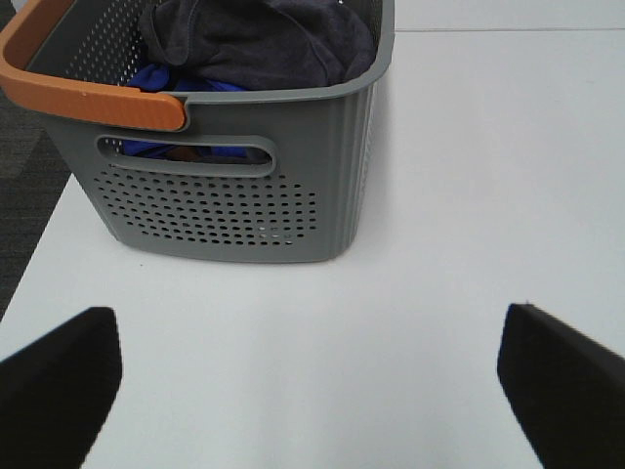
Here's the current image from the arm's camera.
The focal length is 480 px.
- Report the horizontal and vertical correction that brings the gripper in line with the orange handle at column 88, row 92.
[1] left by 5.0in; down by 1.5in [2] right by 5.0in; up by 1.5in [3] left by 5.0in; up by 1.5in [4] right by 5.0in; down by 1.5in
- 3
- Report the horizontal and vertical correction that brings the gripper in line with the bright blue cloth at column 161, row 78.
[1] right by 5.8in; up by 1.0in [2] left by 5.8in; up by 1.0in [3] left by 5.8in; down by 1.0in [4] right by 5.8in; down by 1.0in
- 2
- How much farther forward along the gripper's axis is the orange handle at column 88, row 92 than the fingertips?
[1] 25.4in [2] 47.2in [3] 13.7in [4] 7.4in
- 4
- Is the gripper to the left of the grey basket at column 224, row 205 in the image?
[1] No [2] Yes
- 1
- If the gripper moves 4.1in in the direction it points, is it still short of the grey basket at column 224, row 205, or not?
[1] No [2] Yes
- 2
